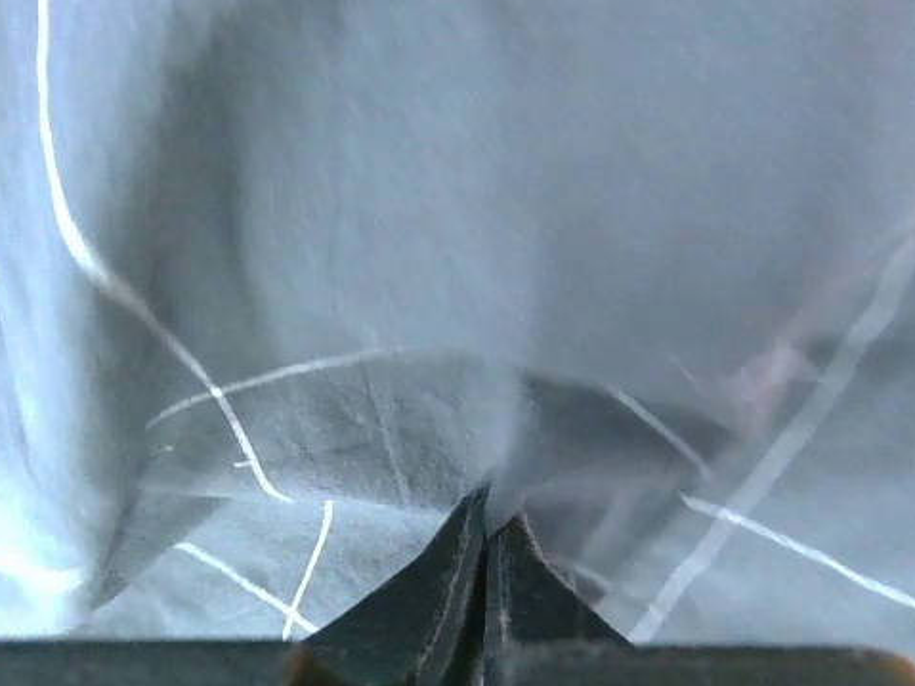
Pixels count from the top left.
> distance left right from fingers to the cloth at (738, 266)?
5.1 centimeters to the right, roughly.
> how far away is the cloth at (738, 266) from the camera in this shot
The depth is 15.3 centimeters.
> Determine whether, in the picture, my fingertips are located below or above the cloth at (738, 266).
In the picture, the fingertips are below the cloth at (738, 266).
